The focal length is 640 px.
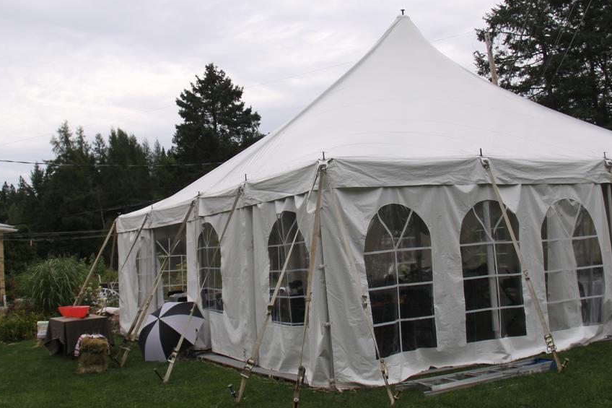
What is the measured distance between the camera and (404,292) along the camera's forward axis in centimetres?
691

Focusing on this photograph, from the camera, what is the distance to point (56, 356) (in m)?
10.3

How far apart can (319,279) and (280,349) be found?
4.18 ft

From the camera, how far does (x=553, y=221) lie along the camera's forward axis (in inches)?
305

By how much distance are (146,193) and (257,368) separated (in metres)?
37.0

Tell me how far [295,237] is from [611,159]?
4.27 meters

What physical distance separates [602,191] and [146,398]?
6.42 meters

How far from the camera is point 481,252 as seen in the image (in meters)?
7.31

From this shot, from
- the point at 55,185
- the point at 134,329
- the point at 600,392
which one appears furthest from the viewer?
the point at 55,185

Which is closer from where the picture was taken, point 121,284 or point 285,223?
point 285,223

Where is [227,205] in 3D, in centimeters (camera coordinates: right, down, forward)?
(-103, 2, 840)

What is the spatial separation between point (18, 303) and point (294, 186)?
502 inches

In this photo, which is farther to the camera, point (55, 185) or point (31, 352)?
point (55, 185)

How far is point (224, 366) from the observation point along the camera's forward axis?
27.3 ft

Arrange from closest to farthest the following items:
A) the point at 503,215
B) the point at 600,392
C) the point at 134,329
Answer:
1. the point at 600,392
2. the point at 503,215
3. the point at 134,329

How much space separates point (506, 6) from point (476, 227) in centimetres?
2495

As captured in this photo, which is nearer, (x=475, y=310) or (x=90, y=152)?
(x=475, y=310)

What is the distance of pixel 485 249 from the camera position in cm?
733

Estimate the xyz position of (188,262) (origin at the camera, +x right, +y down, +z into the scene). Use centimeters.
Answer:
(-178, 89, 971)

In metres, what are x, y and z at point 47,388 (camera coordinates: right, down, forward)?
(-3.19, 2.28, 7.85)

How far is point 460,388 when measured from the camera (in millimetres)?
6144

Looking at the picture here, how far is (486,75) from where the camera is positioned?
2987cm

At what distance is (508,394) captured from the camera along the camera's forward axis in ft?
19.1
